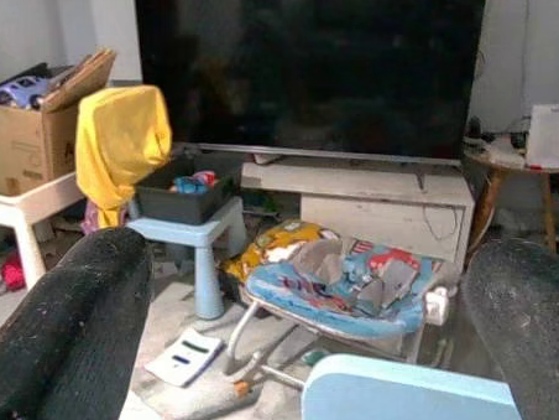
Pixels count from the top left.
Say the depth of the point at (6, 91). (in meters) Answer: 1.41 meters
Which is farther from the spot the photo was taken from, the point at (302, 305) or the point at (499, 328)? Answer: the point at (302, 305)
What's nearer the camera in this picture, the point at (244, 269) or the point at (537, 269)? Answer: the point at (537, 269)
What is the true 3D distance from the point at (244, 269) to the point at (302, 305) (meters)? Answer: 0.56 meters
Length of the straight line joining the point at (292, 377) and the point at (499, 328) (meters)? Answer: 1.21 meters
